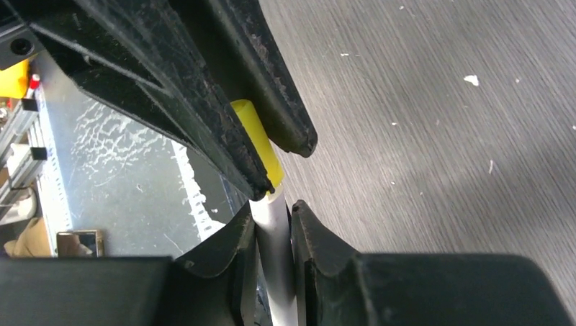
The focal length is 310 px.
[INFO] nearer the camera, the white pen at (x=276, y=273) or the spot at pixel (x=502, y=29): The white pen at (x=276, y=273)
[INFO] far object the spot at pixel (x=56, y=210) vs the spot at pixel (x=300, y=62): The spot at pixel (x=56, y=210)
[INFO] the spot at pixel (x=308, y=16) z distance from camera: 12.0 inches
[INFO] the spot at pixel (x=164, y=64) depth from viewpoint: 2.6 inches
